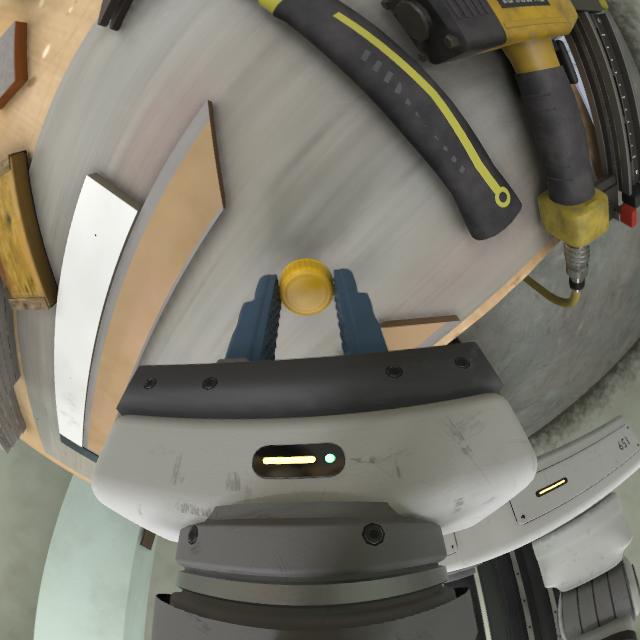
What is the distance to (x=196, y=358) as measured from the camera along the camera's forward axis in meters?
0.24

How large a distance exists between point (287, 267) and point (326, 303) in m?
0.03

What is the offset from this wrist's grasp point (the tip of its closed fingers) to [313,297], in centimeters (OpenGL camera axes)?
(0.4, -0.7, 0.8)

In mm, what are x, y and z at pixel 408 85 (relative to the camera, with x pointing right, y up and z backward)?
(47, 125, -107)

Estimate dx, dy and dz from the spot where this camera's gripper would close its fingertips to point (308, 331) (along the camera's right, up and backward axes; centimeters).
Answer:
(-0.2, -2.9, -6.7)

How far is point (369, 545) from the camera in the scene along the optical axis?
32mm

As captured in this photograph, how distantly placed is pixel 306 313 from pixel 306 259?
0.03 metres

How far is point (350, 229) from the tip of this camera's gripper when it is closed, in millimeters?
54

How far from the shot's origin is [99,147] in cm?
12.8

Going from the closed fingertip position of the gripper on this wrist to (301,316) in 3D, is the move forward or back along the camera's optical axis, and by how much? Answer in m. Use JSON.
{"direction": "forward", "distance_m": 0.058}

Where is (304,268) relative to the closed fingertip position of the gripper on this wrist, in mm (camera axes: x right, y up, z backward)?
(0, 7, 18)

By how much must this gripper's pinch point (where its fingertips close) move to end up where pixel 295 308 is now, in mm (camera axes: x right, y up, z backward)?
(-6, -13, 5)

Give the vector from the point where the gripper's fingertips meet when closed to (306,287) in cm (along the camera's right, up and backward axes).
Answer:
(0.0, -0.2, 1.2)

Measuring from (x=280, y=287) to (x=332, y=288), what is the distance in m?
0.03

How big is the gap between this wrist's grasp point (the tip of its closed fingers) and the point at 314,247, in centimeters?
4.0

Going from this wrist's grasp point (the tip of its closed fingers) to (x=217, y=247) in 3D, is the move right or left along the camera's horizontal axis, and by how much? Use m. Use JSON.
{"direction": "left", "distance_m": 0.064}

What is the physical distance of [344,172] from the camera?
0.520 ft

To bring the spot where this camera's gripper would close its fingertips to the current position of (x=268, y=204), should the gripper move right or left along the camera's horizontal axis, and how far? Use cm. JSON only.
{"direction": "left", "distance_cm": 2.6}

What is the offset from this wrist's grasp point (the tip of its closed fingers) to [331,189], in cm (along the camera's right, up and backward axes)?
(1.5, 6.4, -0.2)

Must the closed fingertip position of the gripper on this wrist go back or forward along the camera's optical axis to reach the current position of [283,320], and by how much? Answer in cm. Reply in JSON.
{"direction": "forward", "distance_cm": 6.0}
